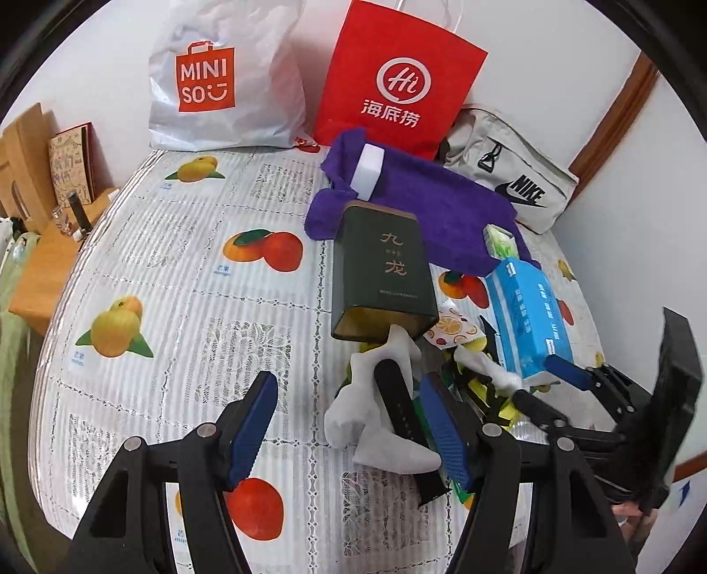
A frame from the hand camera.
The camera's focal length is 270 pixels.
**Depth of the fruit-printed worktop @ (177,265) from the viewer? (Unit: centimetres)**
22.9 cm

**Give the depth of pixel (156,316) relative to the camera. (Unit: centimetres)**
19.9 cm

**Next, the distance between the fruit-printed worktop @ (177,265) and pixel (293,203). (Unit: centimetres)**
15.7 cm

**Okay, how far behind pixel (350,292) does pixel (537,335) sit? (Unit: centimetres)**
4.7 cm

